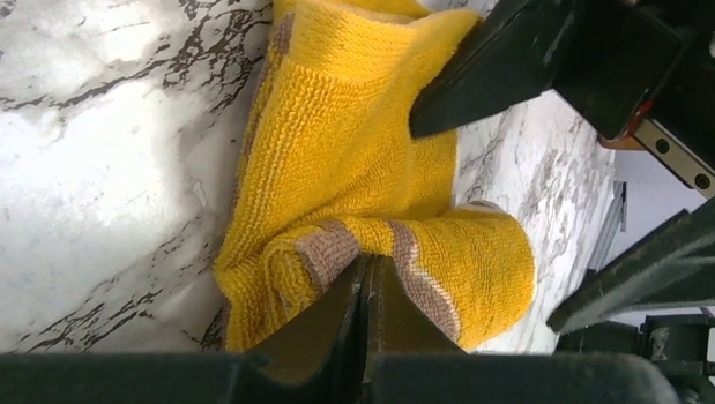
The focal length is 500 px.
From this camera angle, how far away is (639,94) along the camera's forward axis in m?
0.18

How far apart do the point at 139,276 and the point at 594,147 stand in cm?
53.9

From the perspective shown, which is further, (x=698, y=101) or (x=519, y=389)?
(x=698, y=101)

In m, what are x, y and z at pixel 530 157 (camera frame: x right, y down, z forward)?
(0.124, -0.032, 0.351)

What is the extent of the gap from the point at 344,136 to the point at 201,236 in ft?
0.14

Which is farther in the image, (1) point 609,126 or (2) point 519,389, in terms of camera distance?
(1) point 609,126

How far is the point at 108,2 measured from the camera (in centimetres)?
10.4

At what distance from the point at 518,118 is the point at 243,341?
0.25m

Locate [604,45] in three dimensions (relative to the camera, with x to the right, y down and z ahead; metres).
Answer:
(0.098, -0.062, 0.192)

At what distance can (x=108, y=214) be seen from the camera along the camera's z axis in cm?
10.9

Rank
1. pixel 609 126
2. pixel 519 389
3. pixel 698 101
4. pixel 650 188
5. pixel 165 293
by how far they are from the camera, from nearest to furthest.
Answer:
pixel 519 389, pixel 165 293, pixel 698 101, pixel 609 126, pixel 650 188

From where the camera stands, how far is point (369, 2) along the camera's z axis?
0.15m

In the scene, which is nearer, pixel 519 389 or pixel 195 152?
pixel 519 389

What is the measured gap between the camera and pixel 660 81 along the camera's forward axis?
0.17 m

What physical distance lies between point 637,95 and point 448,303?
0.11 metres

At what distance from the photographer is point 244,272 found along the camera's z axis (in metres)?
0.13

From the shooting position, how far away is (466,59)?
0.542ft

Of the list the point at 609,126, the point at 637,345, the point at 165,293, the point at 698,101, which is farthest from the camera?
the point at 637,345

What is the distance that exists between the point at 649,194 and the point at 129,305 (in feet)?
2.60

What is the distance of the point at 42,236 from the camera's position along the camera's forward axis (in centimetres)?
9.9

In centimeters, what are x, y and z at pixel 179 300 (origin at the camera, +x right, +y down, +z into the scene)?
(-4.3, 2.4, 12.5)

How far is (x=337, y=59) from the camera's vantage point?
0.11 metres

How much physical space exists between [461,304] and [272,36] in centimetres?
10.2
